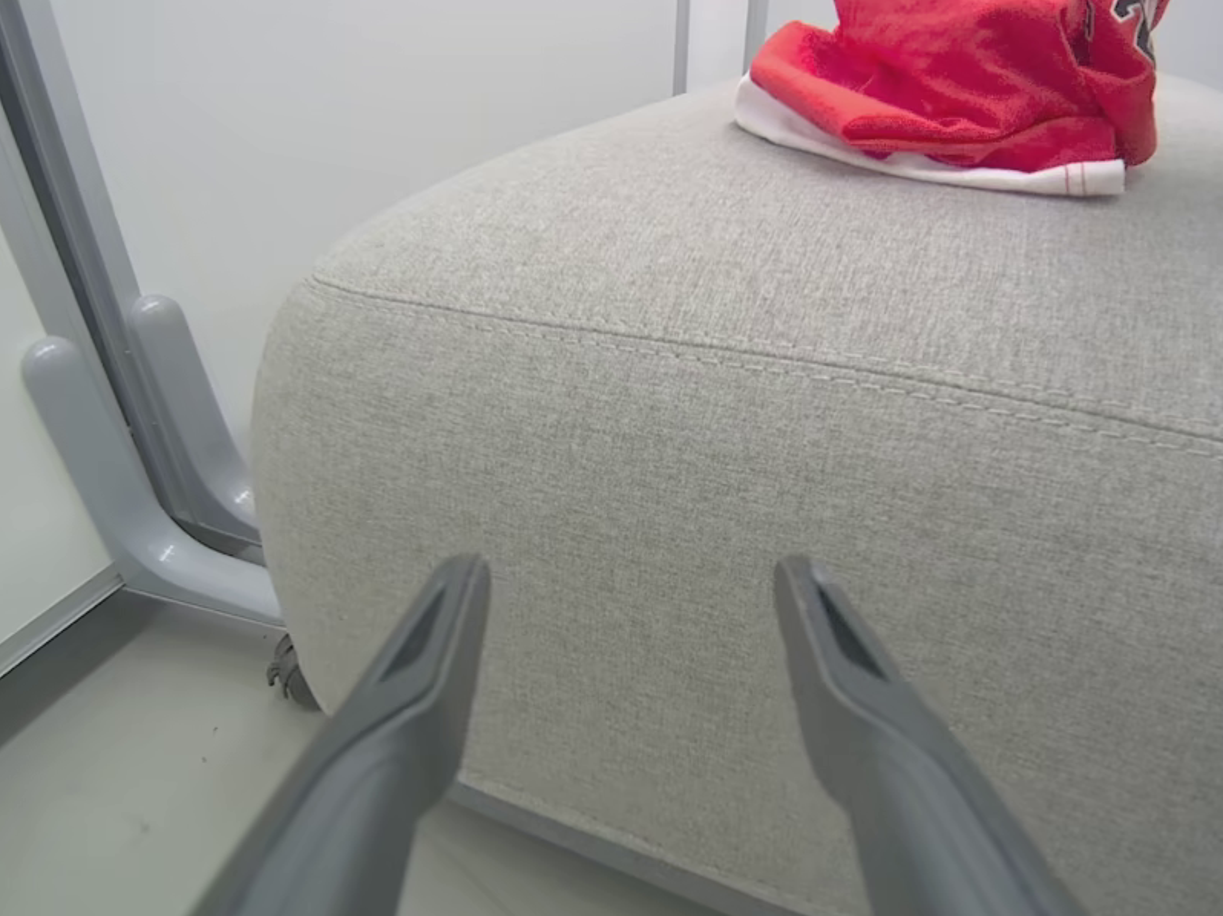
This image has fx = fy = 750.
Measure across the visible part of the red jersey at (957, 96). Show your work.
Actual size ≈ 17.0 cm
Edges: (734, 96), (1154, 96)
Apparent size = 1154 - 734 = 420 px
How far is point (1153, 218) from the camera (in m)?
0.24
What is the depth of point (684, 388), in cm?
22.5
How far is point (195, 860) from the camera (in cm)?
43.8
